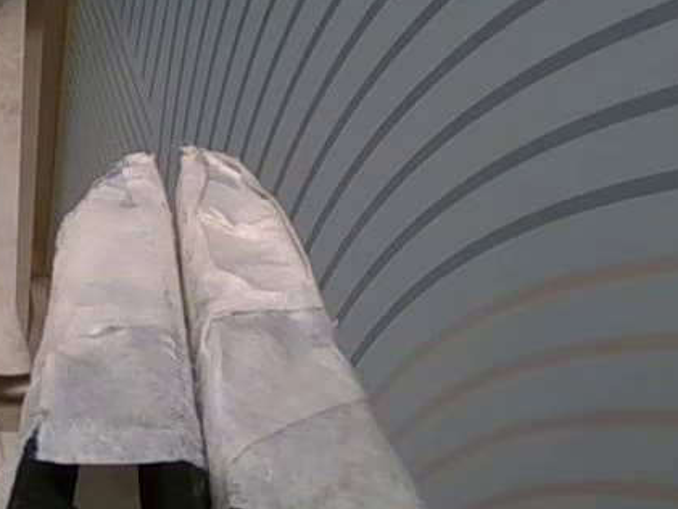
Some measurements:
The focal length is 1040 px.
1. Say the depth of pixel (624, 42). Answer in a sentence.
The distance from the camera to pixel (624, 42) comes out to 7.6 inches.
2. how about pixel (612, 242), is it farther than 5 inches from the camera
Yep.
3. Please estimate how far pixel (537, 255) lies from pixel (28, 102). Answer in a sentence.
In the real scene, pixel (537, 255) and pixel (28, 102) are separated by 14.4 inches, point to point.
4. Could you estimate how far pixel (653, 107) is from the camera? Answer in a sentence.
The scene depth at pixel (653, 107) is 7.6 inches.
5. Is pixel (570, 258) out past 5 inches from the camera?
Yep.
